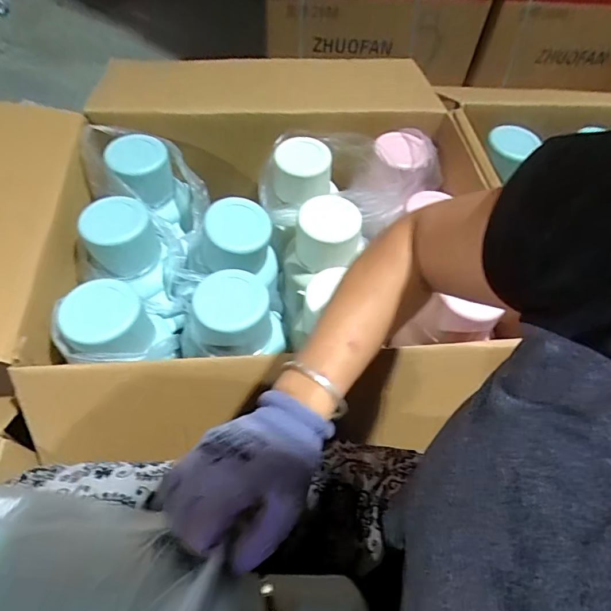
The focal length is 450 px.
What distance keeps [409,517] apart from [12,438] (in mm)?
503

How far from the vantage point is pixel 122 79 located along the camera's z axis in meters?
1.23

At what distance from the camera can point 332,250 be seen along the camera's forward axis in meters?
0.81

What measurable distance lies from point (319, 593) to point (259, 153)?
0.76 metres

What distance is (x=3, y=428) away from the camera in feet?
1.75

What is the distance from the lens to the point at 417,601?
22.9 centimetres

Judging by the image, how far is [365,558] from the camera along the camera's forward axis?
37.9 centimetres

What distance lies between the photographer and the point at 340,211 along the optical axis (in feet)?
2.36

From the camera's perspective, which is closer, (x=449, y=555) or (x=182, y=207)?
(x=449, y=555)

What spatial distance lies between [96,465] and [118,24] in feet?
6.38

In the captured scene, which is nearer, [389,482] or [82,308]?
[389,482]

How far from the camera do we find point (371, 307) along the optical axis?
385 mm

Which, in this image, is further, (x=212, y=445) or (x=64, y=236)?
(x=64, y=236)

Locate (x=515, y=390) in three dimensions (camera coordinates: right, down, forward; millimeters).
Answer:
(113, 46, 241)

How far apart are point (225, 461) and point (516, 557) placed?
18.1cm

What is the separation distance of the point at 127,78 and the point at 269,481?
4.145ft

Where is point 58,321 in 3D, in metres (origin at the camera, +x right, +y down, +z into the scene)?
(-0.321, 0.021, 0.581)

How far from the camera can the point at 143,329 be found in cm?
63.4

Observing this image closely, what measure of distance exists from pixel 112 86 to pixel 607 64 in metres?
1.60

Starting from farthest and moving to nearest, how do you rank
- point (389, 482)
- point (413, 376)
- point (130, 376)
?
point (413, 376), point (130, 376), point (389, 482)

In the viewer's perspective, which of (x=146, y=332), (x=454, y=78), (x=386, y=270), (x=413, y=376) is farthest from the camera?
(x=454, y=78)

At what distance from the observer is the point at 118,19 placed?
1.80 meters

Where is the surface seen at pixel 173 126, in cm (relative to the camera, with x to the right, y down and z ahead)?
(-23.9, -32.4, 80.4)
